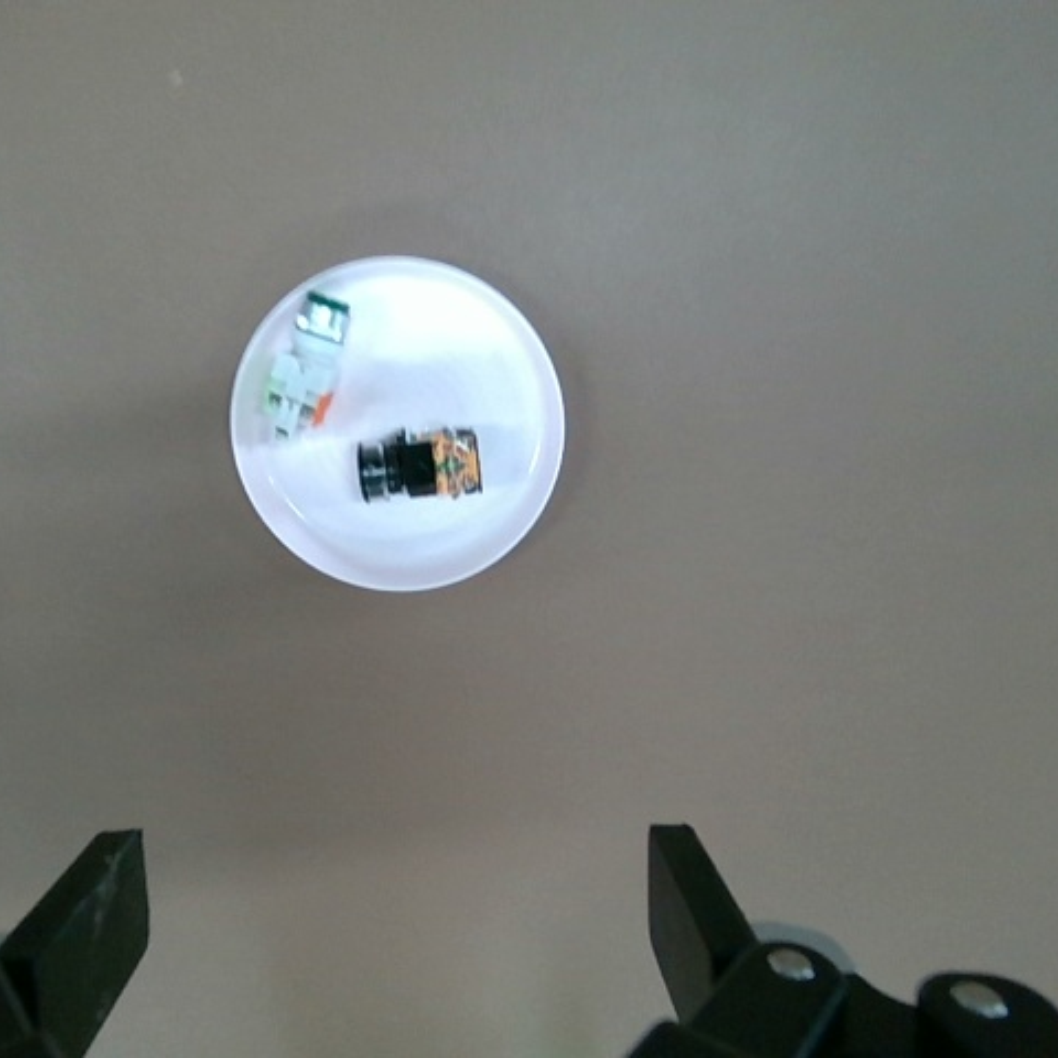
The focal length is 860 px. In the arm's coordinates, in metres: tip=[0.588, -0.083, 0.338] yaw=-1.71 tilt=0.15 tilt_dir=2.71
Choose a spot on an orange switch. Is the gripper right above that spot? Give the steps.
Orange switch: pixel (422, 468)
Going straight down, the gripper lands at: (451, 491)
Offset right in the image ≈ -0.016 m
Offset up in the image ≈ 0.014 m
Image right, in the arm's axes = (cos(yaw), sin(yaw)) = (cos(-1.71), sin(-1.71)) = (-0.139, -0.990)
Image up, in the arm's axes = (-sin(yaw), cos(yaw)) = (0.990, -0.139)
Move = offset right × image right + offset up × image up = -0.016 × (-0.139, -0.990) + 0.014 × (0.990, -0.139) = (0.016, 0.014) m
Goal = tip + move = (0.588, -0.083) + (0.016, 0.014) = (0.604, -0.069) m
Length of the move = √(0.016² + 0.014²) = 0.021 m
Lined up (within 0.02 m)? 0.021 ≥ 0.02, so no
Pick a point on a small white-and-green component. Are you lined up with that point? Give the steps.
Small white-and-green component: pixel (305, 382)
Going straight down, the gripper lands at: (451, 491)
Offset right in the image ≈ -0.075 m
Offset up in the image ≈ 0.062 m
Image right, in the arm's axes = (cos(yaw), sin(yaw)) = (cos(-1.71), sin(-1.71)) = (-0.139, -0.990)
Image up, in the arm's axes = (-sin(yaw), cos(yaw)) = (0.990, -0.139)
Move = offset right × image right + offset up × image up = -0.075 × (-0.139, -0.990) + 0.062 × (0.990, -0.139) = (0.072, 0.066) m
Goal = tip + move = (0.588, -0.083) + (0.072, 0.066) = (0.660, -0.017) m
Length of the move = √(0.072² + 0.066²) = 0.098 m
Lined up (within 0.02 m)? 0.098 ≥ 0.02, so no
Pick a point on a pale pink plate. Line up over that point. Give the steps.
Pale pink plate: pixel (404, 569)
Going straight down, the gripper lands at: (451, 491)
Offset right in the image ≈ -0.029 m
Offset up in the image ≈ -0.050 m
Image right, in the arm's axes = (cos(yaw), sin(yaw)) = (cos(-1.71), sin(-1.71)) = (-0.139, -0.990)
Image up, in the arm's axes = (-sin(yaw), cos(yaw)) = (0.990, -0.139)
Move = offset right × image right + offset up × image up = -0.029 × (-0.139, -0.990) + (-0.050) × (0.990, -0.139) = (-0.045, 0.036) m
Goal = tip + move = (0.588, -0.083) + (-0.045, 0.036) = (0.543, -0.047) m
Length of the move = √((-0.045)² + 0.036²) = 0.058 m
Already lined up (within 0.02 m)? 0.058 ≥ 0.02, so no
